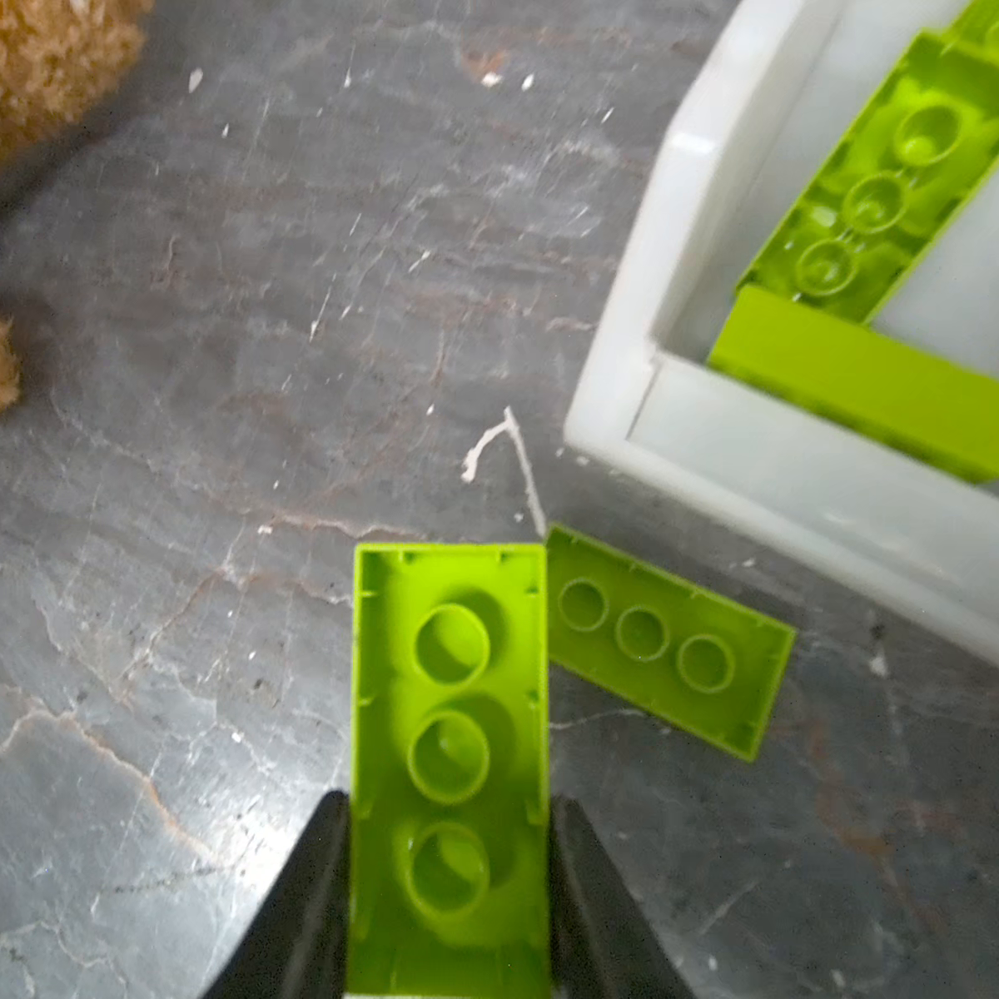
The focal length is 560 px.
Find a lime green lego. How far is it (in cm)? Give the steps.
Pixel: (452, 681)
Edge pixels: (353, 770), (547, 772)
Size in pixels = sqrt((547 - 353)^2 + (772 - 770)^2) = 194 px
Actual size ≈ 3.1 cm
Distance = focal length * actual size / size in pixels = 560 * 3.1 / 194 = 8.9 cm
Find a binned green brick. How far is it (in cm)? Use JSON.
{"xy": [946, 414], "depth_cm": 12.1}
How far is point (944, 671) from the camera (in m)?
0.140
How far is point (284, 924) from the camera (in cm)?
6.8
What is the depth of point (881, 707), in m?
0.140
